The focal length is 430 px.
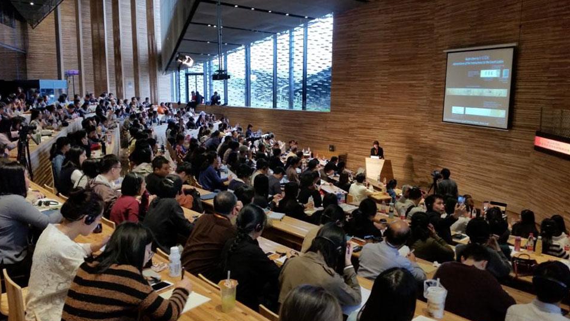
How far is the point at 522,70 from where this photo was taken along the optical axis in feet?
29.9

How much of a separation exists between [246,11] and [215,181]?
730 centimetres

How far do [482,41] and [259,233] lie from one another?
343 inches

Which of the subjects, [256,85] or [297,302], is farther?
[256,85]

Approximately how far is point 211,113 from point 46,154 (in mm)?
11353

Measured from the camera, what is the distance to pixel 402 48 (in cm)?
1214

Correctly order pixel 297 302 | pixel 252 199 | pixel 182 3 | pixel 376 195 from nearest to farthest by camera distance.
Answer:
pixel 297 302, pixel 252 199, pixel 376 195, pixel 182 3

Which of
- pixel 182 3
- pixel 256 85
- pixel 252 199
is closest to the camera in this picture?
pixel 252 199

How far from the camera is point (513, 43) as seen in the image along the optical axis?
9.14m

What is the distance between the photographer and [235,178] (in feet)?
23.1

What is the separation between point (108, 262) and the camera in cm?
226

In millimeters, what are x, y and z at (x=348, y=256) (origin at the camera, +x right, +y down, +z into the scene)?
(435, 654, 2947)

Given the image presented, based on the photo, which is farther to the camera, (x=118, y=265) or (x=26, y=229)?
(x=26, y=229)

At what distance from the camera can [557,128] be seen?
8096mm

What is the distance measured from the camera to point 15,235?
11.7 feet

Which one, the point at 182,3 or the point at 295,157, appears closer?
the point at 295,157

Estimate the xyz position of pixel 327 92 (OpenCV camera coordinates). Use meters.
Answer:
(1.51, -2.39, 15.25)

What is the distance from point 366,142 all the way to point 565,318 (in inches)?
439

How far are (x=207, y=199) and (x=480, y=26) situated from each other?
305 inches

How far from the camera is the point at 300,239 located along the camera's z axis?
4.85 metres

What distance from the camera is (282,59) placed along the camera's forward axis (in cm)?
1699

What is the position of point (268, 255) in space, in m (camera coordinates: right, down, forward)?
(-0.15, 0.87, 3.93)

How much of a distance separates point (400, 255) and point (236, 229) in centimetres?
137
